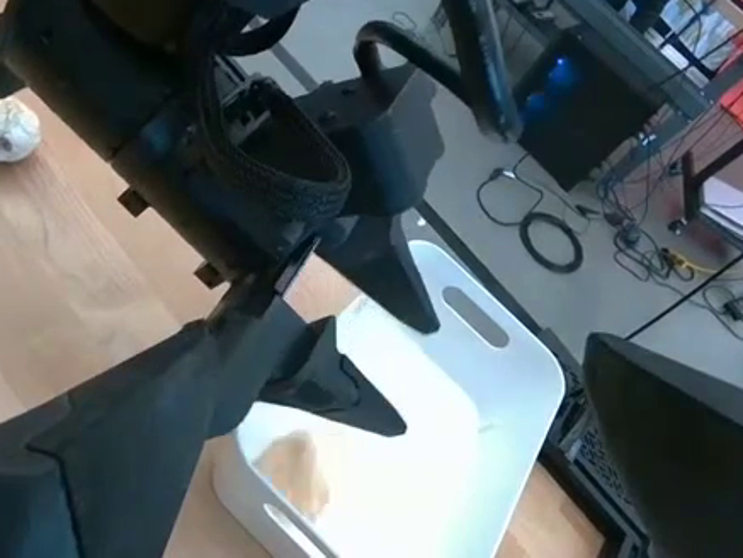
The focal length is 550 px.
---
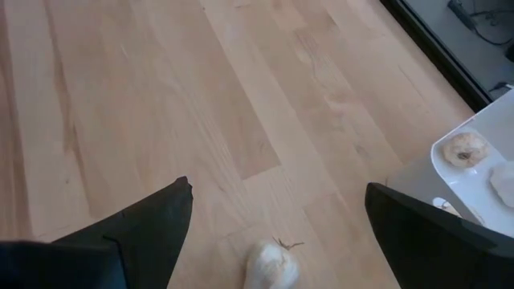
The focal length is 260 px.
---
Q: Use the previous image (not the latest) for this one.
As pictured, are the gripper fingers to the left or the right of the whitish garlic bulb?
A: Right
